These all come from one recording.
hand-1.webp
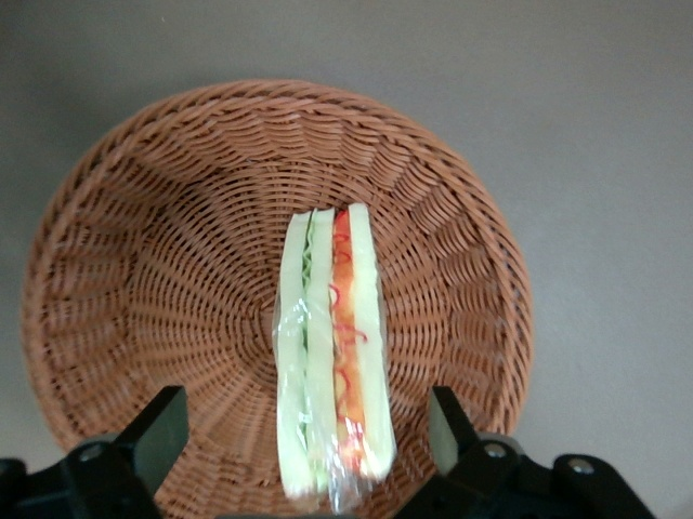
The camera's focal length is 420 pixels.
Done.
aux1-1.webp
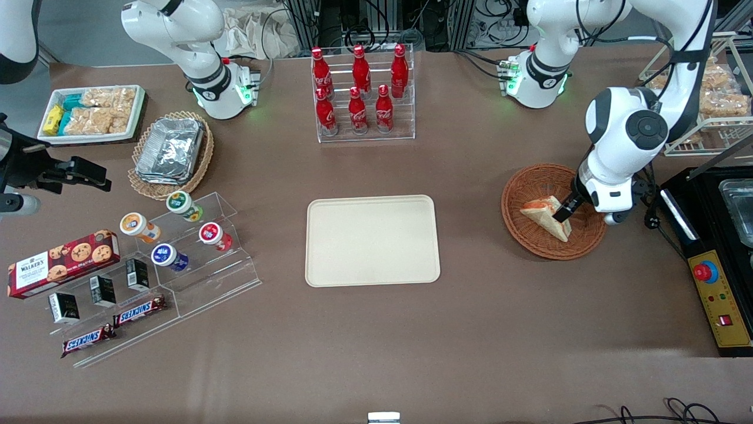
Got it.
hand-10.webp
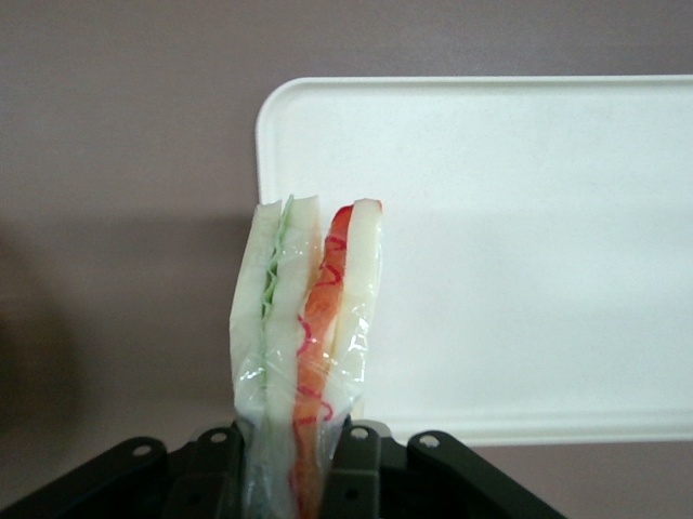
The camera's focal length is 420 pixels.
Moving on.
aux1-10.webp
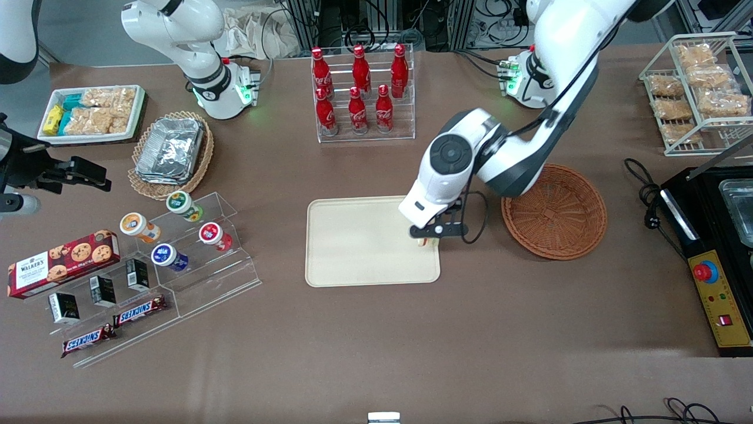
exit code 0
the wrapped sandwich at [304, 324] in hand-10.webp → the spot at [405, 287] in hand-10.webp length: 18.6 centimetres
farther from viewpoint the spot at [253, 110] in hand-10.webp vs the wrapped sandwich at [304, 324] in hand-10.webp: the spot at [253, 110] in hand-10.webp
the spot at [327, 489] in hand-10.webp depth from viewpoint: 8.3 centimetres
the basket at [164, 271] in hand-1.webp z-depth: 27.5 centimetres
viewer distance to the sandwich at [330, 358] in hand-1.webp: 21.4 centimetres
